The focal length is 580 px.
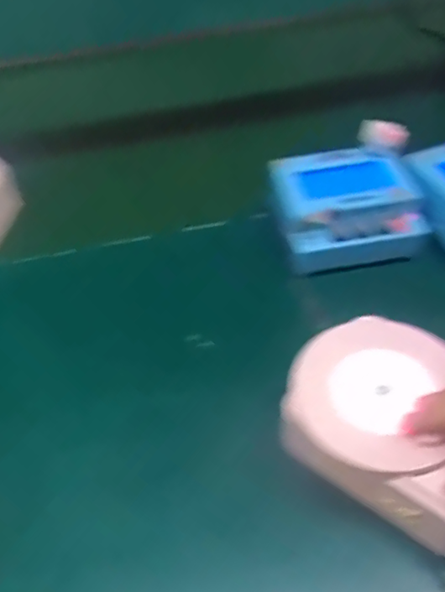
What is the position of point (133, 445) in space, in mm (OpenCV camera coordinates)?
(-90, 150, 571)

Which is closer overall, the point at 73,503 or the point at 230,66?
the point at 73,503

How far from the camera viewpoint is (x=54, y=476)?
58.1 cm

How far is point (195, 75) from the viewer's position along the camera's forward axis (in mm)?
1472

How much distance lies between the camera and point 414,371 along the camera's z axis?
1.109ft

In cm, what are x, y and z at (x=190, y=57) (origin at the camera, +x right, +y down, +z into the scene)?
(-7.7, -57.0, 142.7)

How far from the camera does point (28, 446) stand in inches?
22.82

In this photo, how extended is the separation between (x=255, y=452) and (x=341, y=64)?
0.835 metres

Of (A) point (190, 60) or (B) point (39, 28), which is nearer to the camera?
(B) point (39, 28)

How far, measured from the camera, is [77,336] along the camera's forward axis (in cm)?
55.3

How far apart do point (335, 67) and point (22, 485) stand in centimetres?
93.4

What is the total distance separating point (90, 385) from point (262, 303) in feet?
0.664

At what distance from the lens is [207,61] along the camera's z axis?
4.631ft

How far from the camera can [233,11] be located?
4.179 ft

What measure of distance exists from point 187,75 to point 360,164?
111.4cm

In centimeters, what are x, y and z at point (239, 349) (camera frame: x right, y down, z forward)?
(1.5, 4.7, 50.4)

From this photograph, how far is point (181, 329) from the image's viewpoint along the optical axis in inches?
20.50

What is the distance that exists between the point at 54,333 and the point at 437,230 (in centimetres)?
35.6

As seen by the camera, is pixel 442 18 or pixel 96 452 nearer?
pixel 96 452

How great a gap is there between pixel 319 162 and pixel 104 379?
11.18 inches

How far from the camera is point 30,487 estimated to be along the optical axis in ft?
1.908

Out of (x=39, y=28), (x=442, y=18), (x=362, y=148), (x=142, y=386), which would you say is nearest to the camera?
(x=362, y=148)

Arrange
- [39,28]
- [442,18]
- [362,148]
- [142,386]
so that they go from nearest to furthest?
1. [362,148]
2. [142,386]
3. [442,18]
4. [39,28]
